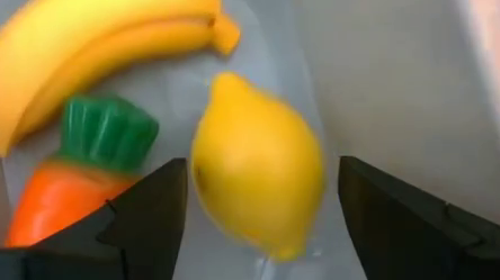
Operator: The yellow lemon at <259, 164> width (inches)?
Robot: 1.6 inches.
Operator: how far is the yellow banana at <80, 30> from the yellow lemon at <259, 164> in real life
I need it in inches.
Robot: 2.7 inches.
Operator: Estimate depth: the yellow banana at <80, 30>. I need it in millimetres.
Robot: 112 millimetres.
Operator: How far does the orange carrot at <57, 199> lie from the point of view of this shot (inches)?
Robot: 3.9 inches.
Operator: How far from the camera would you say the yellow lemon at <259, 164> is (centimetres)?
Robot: 10.2 centimetres.
